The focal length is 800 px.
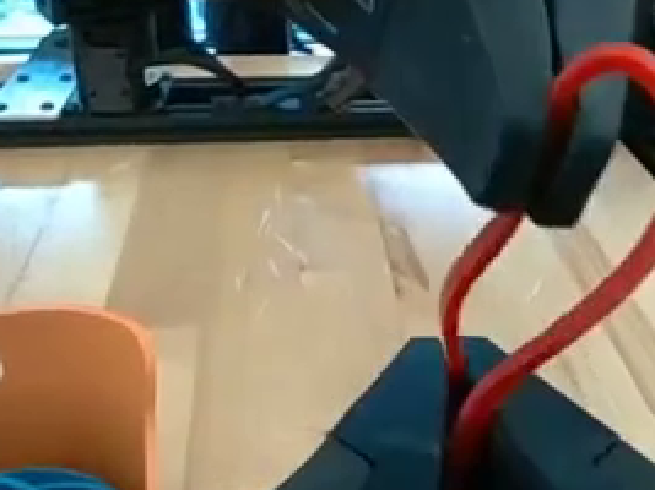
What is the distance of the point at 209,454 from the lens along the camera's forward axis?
12.06 inches

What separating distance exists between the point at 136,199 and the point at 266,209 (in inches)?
3.04

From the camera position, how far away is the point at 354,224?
17.74 inches

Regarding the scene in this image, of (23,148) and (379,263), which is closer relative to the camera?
(379,263)

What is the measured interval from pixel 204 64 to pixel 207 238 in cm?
16.9

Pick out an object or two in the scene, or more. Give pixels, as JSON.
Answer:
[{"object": "red rubber band", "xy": [567, 265]}]

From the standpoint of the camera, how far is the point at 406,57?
103 millimetres

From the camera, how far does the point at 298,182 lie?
49.1 cm

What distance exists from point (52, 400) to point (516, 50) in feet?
0.715

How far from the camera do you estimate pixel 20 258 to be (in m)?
0.423

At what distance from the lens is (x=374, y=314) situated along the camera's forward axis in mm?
379

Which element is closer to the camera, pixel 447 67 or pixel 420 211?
pixel 447 67

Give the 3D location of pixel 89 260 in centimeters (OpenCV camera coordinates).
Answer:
(-12.3, 0.8, 42.0)

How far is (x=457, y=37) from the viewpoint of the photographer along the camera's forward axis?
8.8 centimetres

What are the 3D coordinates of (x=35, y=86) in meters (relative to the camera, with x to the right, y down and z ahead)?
(-0.203, -0.111, 0.566)

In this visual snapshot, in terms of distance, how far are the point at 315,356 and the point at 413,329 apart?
0.049 metres

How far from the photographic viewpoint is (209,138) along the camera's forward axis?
1.765 ft

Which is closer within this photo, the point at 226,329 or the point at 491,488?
the point at 491,488
